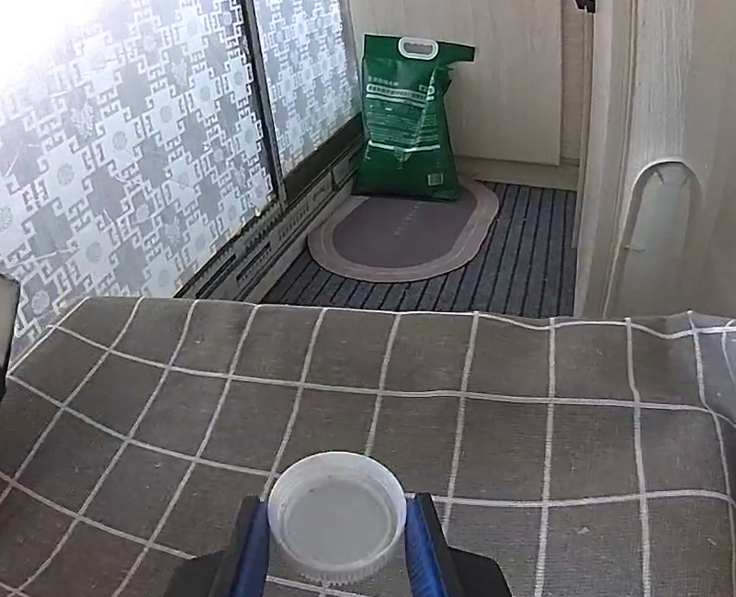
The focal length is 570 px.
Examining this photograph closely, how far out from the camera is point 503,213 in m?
1.319

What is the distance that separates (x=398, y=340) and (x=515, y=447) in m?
0.065

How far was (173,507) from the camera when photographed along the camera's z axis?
18.4 cm

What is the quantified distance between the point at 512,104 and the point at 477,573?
1392 millimetres

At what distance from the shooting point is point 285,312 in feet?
0.800

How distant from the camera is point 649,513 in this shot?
0.489ft

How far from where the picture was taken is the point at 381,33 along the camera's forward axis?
1.322 metres

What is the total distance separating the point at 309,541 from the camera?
114mm

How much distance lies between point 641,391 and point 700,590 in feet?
0.269

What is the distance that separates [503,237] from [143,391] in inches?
42.77

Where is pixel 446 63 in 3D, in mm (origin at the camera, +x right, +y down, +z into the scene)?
(194, -578, 1291)

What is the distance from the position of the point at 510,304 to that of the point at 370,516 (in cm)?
93.7

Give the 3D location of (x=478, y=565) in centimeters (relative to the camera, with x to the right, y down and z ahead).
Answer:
(2.0, 4.7, 9.1)

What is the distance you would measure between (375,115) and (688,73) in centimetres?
100.8

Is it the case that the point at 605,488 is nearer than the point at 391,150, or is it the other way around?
the point at 605,488

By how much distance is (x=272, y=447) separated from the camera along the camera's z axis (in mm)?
203

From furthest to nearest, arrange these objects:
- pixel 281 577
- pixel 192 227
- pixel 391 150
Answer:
pixel 391 150 → pixel 192 227 → pixel 281 577

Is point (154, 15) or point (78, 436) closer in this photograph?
point (78, 436)

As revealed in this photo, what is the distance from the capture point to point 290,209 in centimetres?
119.0

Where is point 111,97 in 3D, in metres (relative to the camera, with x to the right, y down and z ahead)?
(-0.339, -0.281, 0.674)

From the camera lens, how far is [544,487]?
6.82 inches

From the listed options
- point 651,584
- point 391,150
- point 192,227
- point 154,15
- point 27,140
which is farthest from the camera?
point 391,150

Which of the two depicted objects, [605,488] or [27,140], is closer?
[605,488]
